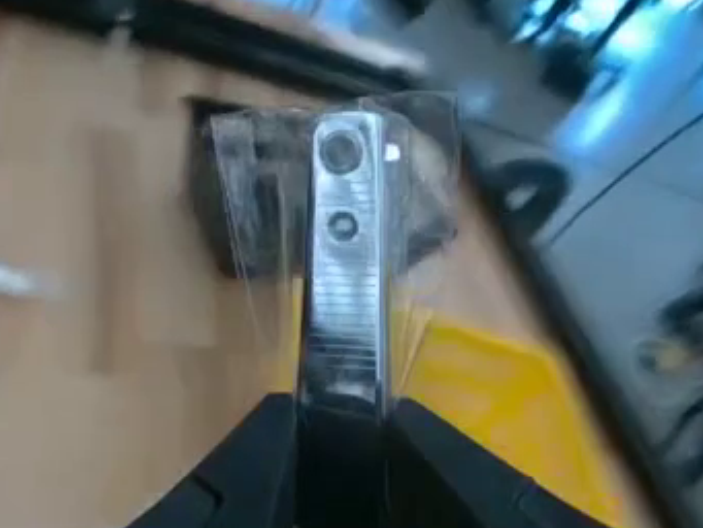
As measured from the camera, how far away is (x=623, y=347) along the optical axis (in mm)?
2295

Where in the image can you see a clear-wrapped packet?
(335, 201)

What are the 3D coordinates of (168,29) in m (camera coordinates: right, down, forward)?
(-0.147, -0.186, 0.534)

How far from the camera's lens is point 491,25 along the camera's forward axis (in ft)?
14.517

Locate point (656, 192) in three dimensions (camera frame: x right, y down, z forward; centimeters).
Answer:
(153.9, -35.3, 358.4)

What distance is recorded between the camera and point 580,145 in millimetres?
3577

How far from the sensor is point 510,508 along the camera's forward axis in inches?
2.69

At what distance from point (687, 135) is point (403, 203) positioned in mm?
4845

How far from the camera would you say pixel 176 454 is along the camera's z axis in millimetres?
278

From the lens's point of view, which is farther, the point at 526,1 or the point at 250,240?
the point at 526,1

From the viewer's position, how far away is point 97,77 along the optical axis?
1.531ft

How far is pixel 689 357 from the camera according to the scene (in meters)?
2.410

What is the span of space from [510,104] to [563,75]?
84.6cm

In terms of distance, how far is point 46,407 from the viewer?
0.265m

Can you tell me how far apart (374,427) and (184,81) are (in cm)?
47.1

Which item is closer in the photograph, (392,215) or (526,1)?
(392,215)

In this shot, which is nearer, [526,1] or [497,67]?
[497,67]

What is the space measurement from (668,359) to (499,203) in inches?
80.93
